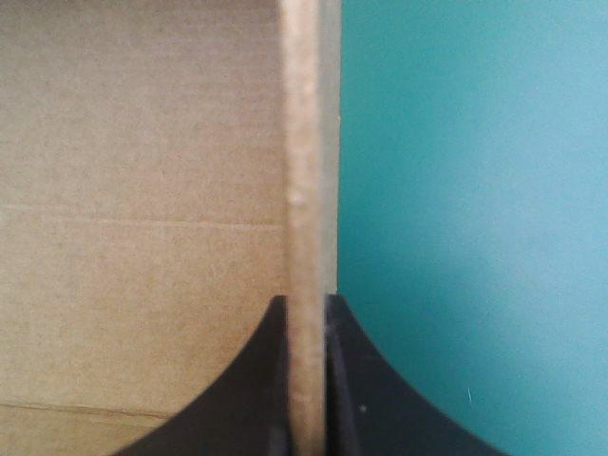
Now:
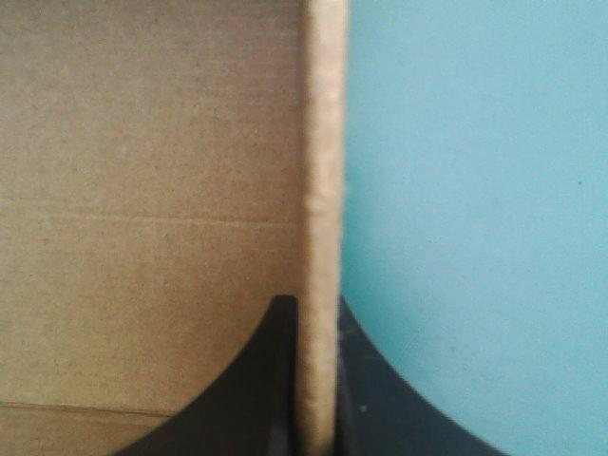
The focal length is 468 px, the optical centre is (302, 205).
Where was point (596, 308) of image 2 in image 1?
out of view
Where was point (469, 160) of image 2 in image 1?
[521, 197]
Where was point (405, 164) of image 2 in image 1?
[467, 198]
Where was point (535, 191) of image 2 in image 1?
[576, 226]
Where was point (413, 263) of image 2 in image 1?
[466, 274]
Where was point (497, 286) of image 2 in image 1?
[535, 299]
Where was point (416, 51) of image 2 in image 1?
[486, 113]
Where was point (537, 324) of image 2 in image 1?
[567, 334]
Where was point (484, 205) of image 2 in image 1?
[530, 234]
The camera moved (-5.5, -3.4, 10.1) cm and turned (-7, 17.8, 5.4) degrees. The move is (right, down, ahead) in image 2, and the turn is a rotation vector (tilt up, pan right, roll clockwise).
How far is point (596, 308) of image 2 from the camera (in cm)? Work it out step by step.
In image 1: out of view, so can't triangulate
Depth ≈ 26.4 cm
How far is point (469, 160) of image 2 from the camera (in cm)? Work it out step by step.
In image 1: (521, 197)
Lens distortion: small
With the camera's turn undone = (521, 197) rotated by (7, -17.8, -5.4) degrees = (359, 130)
Parallax in x = 359 − 469 = -110 px
Pixels from centre = 359 − 302 = 57 px
Depth = (focal length × move right − pixels from centre × move ahead) ÷ parallax = (468 × (-5.5) − 57 × 10.1) ÷ (-110) = (-2574 − 575.7) ÷ (-110) = -3149.7 ÷ (-110) = 28.6 cm
